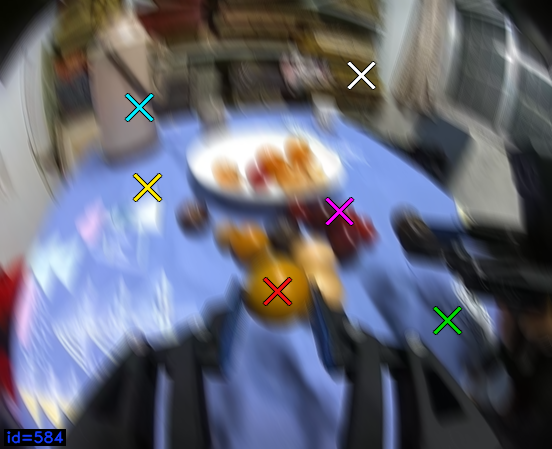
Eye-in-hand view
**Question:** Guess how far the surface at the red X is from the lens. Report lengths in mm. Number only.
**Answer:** 98

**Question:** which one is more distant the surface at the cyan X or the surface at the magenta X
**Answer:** surface at the cyan X

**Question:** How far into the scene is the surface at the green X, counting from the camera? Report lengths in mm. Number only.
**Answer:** 176

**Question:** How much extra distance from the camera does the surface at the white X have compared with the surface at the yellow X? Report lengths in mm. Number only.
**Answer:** 907

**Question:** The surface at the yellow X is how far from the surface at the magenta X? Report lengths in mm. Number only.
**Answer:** 312

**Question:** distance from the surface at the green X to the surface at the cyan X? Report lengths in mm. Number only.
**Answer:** 642

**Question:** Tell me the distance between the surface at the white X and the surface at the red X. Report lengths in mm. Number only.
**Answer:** 1821

